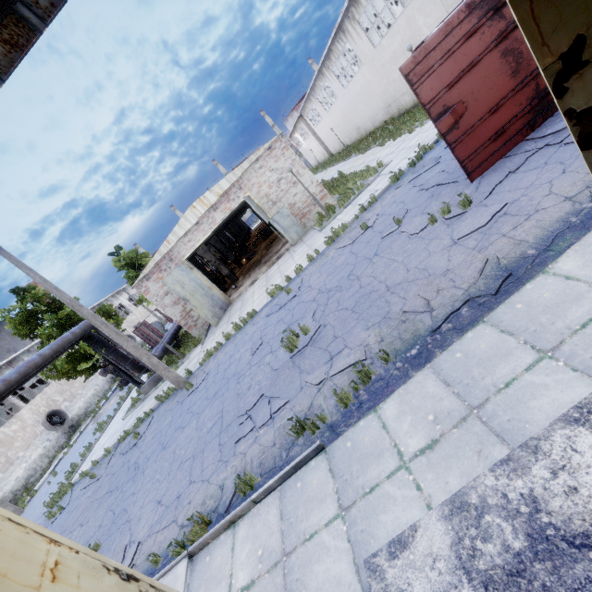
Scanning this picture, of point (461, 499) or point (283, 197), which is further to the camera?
point (283, 197)

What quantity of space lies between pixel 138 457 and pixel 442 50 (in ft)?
48.7

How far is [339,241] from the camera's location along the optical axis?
11891 millimetres

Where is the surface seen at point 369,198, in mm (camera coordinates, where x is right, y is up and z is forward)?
(3300, 4379, 13281)

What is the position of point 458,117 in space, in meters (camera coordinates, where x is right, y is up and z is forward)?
(3.59, 3.94, 6.55)

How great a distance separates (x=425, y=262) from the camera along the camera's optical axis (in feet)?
20.7

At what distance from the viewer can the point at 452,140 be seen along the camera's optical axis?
6.80 meters

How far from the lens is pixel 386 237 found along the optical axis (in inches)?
345

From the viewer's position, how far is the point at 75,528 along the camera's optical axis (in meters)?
10.2

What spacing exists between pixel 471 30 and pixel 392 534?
28.9 ft

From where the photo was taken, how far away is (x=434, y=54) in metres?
6.19

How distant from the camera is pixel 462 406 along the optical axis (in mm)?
3506

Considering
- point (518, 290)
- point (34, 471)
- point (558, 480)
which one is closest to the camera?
point (558, 480)

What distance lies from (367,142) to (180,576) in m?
28.9

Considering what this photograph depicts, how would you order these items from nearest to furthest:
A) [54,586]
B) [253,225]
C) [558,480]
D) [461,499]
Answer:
[54,586] → [558,480] → [461,499] → [253,225]

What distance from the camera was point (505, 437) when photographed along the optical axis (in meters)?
2.96

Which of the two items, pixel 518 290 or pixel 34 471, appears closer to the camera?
pixel 518 290

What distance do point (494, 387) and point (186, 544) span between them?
19.1 ft

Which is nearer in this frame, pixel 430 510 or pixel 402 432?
pixel 430 510

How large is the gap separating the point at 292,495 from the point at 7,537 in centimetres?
321

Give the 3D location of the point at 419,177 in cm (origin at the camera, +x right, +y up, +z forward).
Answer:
(436, 420, 1045)

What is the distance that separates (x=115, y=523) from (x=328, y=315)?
27.0 ft

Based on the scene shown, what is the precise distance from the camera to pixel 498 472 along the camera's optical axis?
279cm
